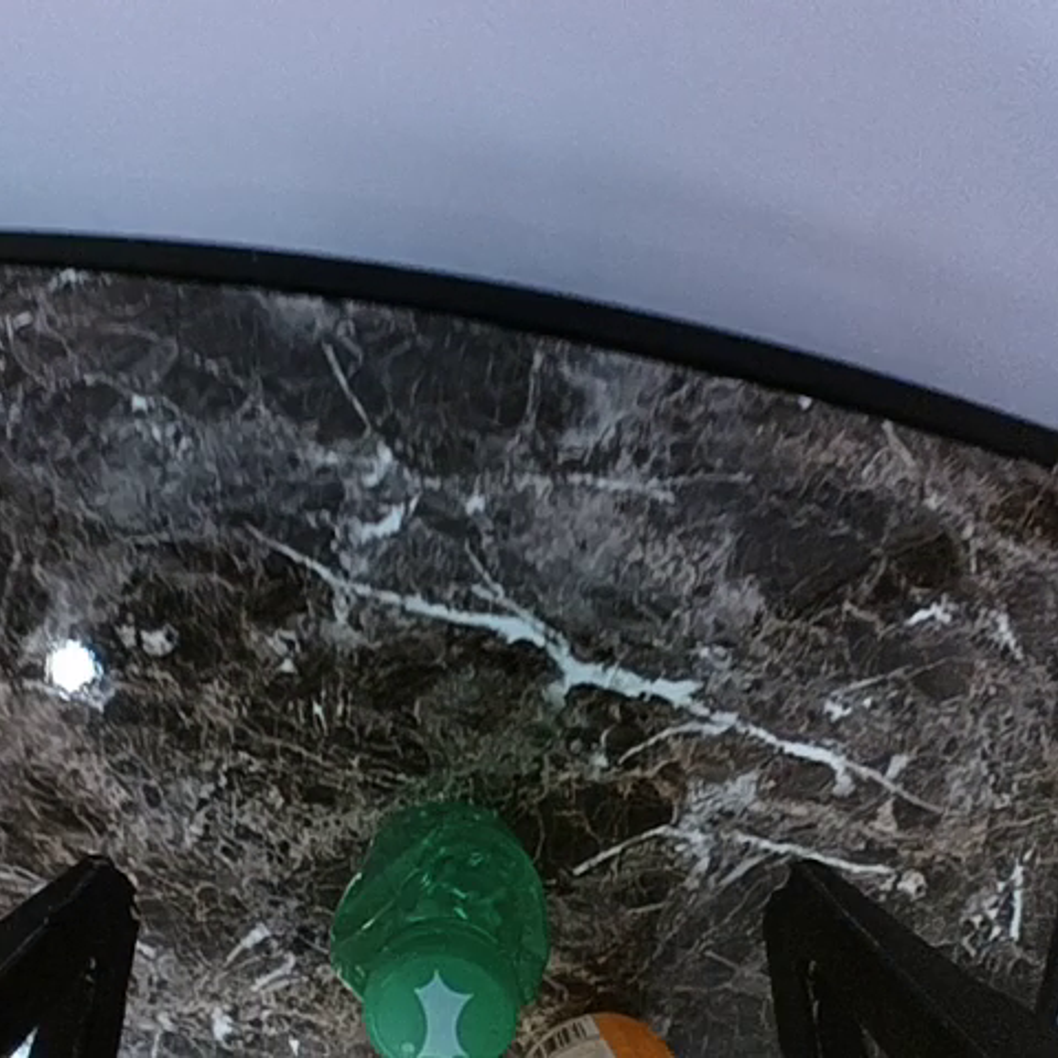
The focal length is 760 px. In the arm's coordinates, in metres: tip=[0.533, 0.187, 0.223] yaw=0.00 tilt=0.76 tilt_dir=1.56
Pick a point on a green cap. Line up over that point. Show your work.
Green cap: pixel (439, 997)
Where the gripper would land: (451, 851)
Offset right in the picture ≈ -0.003 m
Offset up in the picture ≈ -0.025 m
Picture right, in the arm's axes = (cos(yaw), sin(yaw)) = (cos(0.00), sin(0.00)) = (1.000, 0.000)
Picture up, in the arm's axes = (-sin(yaw), cos(yaw)) = (0.000, 1.000)
Move = offset right × picture right + offset up × picture up = -0.003 × (1.000, 0.000) + (-0.025) × (0.000, 1.000) = (-0.003, -0.025) m
New position = tip + move = (0.533, 0.187) + (-0.003, -0.025) = (0.530, 0.162) m
Distance to move = √((-0.003)² + (-0.025)²) = 0.025 m
Lined up before moving (within 0.02 m)? 0.025 ≥ 0.02, so no
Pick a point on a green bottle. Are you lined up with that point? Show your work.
Green bottle: pixel (439, 942)
Where the gripper would land: (451, 851)
Offset right in the picture ≈ -0.003 m
Offset up in the picture ≈ -0.015 m
Picture right, in the arm's axes = (cos(yaw), sin(yaw)) = (cos(0.00), sin(0.00)) = (1.000, 0.000)
Picture up, in the arm's axes = (-sin(yaw), cos(yaw)) = (0.000, 1.000)
Move = offset right × picture right + offset up × picture up = -0.003 × (1.000, 0.000) + (-0.015) × (0.000, 1.000) = (-0.003, -0.015) m
New position = tip + move = (0.533, 0.187) + (-0.003, -0.015) = (0.530, 0.172) m
Distance to move = √((-0.003)² + (-0.015)²) = 0.015 m
Lined up (within 0.02 m)? 0.015 < 0.02, so yes
